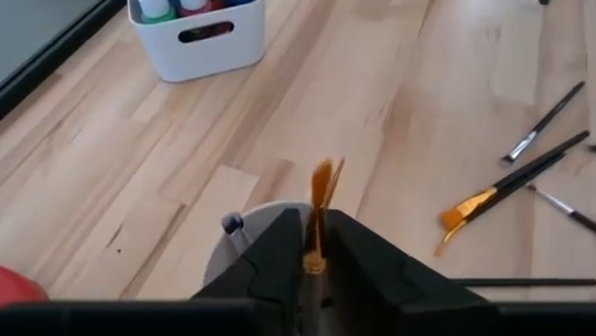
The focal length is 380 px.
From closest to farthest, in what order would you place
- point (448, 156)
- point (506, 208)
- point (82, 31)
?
point (506, 208) → point (448, 156) → point (82, 31)

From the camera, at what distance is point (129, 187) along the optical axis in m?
0.344

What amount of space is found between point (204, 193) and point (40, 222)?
0.147m

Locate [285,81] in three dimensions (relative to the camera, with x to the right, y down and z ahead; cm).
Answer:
(-1.4, -9.6, 42.1)

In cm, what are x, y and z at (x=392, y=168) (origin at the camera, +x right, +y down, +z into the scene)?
(8.7, 0.1, 35.6)

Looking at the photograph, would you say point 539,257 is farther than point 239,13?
No

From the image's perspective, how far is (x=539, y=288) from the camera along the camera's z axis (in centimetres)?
29.4

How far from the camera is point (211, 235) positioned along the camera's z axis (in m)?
0.318

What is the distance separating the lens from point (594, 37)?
0.463 metres

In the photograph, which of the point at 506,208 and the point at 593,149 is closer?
the point at 506,208

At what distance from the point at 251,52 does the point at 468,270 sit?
0.991ft

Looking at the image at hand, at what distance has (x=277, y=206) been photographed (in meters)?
0.197

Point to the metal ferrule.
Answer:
(312, 256)

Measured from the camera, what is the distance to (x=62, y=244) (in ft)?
1.023

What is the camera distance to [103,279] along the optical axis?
0.296 m

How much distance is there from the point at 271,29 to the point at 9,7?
7.443ft

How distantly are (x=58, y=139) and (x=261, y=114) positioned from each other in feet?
0.690

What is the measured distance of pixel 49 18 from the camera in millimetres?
1919
